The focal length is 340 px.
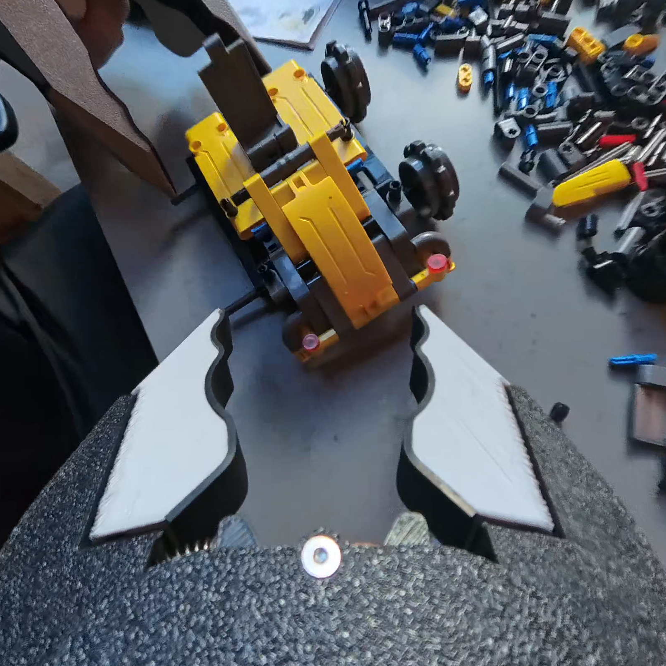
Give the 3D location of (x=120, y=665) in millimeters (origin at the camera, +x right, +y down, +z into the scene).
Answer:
(-26, 41, 39)

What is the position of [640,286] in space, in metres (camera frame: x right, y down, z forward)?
(0.140, -0.021, 0.159)

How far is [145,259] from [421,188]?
6.31 inches

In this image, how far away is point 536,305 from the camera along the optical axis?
16.7 centimetres

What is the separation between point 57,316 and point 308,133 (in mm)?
271

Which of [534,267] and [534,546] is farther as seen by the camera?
[534,267]

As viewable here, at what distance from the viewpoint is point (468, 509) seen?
0.062m

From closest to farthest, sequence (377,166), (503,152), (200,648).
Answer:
(200,648)
(377,166)
(503,152)

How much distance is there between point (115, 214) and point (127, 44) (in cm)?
14.8

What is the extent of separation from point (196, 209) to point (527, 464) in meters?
0.211

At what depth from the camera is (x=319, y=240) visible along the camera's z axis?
13.9 cm

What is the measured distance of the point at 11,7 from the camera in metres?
0.140

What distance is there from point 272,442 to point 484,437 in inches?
4.33

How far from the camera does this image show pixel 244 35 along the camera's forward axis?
0.188 m

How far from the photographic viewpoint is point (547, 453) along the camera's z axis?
0.074 m

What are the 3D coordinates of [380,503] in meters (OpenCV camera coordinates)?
(0.021, 0.077, 0.149)

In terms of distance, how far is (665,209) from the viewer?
16.7cm

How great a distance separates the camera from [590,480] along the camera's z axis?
0.069 m

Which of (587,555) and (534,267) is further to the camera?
(534,267)

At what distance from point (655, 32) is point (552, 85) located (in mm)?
73

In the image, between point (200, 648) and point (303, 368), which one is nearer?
point (200, 648)

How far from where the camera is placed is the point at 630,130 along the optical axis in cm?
18.4

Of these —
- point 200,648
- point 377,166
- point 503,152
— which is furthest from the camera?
point 503,152
